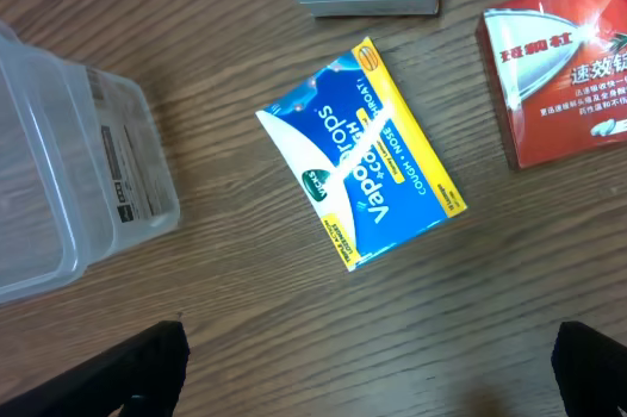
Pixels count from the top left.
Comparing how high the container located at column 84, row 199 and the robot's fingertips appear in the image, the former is higher.
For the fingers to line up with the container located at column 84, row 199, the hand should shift 14 centimetres to the left.
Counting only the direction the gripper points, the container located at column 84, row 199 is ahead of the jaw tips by 10 centimetres.
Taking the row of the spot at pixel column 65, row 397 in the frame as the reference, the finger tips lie above it.
